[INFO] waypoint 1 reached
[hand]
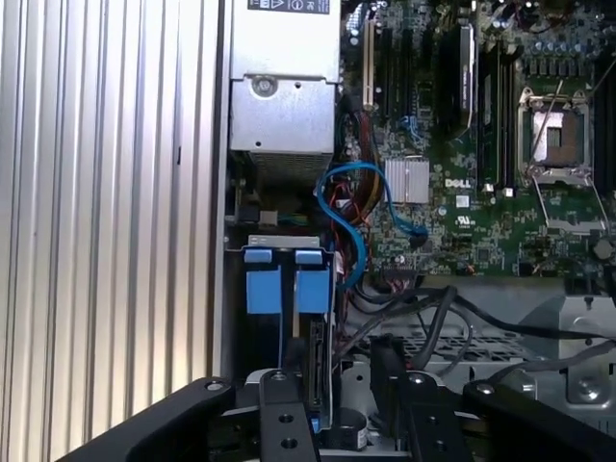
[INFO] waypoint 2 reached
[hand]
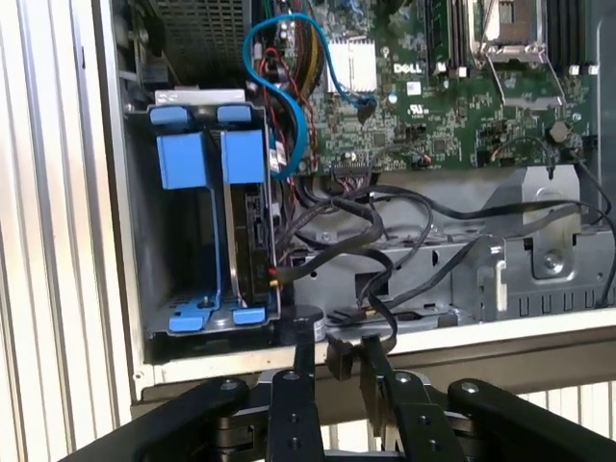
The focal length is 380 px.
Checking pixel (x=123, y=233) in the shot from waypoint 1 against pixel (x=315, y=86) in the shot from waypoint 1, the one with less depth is pixel (x=315, y=86) in the shot from waypoint 1.
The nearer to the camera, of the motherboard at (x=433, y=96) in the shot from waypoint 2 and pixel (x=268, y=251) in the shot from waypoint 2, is pixel (x=268, y=251) in the shot from waypoint 2.
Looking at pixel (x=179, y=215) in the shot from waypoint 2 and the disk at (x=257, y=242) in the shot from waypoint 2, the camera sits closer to the disk at (x=257, y=242) in the shot from waypoint 2.
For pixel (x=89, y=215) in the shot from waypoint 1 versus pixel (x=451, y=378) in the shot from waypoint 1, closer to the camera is pixel (x=451, y=378) in the shot from waypoint 1.
